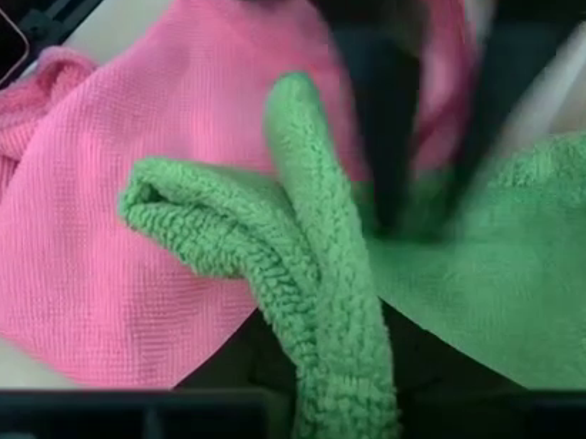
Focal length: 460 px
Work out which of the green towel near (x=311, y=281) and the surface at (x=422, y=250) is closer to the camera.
The green towel near (x=311, y=281)
